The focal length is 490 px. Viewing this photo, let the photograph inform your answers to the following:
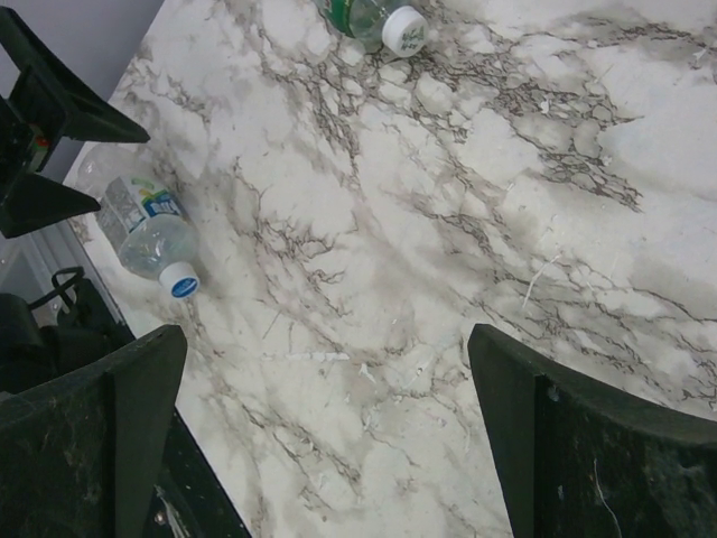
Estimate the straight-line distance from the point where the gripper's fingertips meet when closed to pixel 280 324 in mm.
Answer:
272

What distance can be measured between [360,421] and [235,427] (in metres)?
0.127

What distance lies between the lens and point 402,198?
0.371 metres

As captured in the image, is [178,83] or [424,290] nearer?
[424,290]

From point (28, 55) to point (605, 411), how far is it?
0.393 m

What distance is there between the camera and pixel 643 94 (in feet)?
0.976

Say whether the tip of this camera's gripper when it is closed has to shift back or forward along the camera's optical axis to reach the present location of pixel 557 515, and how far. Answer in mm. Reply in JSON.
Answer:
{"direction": "back", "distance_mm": 60}

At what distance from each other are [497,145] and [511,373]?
0.851 ft

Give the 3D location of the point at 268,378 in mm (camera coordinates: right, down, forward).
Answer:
(-77, 93, 412)

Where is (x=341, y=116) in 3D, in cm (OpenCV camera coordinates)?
(-1.5, -12.9, 41.1)

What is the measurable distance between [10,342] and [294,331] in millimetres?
246

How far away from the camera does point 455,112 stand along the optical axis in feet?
1.174

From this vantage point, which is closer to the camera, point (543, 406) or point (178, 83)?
point (543, 406)

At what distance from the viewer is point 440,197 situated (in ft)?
1.165

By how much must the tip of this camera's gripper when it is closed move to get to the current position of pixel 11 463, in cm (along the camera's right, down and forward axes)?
(-4.1, 1.0, -7.9)

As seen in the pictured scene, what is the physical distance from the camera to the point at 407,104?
379 millimetres

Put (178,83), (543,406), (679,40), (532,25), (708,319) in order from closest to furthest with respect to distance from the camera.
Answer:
(543,406) < (708,319) < (679,40) < (532,25) < (178,83)

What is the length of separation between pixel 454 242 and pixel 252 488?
0.264 m

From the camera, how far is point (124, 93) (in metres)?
0.580

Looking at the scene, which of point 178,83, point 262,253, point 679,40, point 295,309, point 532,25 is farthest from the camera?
point 178,83

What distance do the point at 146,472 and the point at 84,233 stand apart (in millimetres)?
552

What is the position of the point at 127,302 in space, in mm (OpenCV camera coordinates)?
(-253, 36, 523)

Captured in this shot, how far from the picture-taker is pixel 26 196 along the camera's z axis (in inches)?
14.81

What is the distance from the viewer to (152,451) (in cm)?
12.2

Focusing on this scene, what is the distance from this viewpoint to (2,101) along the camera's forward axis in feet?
1.046

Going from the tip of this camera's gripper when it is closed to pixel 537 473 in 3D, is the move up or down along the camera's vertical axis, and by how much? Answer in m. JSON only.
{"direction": "down", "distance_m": 0.022}
